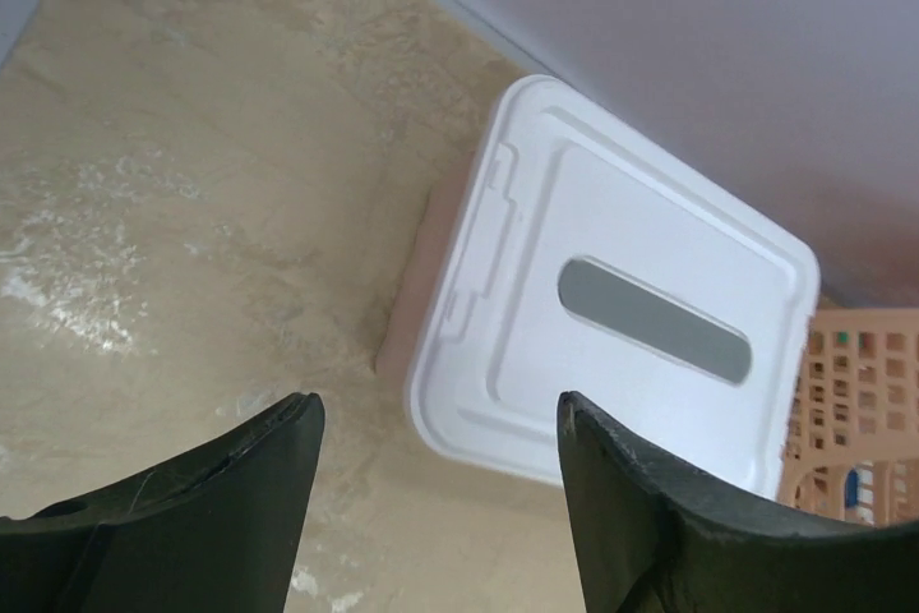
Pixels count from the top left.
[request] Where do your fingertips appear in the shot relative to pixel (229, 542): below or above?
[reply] above
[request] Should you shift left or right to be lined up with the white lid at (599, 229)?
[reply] right
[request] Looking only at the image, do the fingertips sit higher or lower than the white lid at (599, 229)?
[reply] lower
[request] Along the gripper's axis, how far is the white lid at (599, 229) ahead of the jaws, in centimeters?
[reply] 16
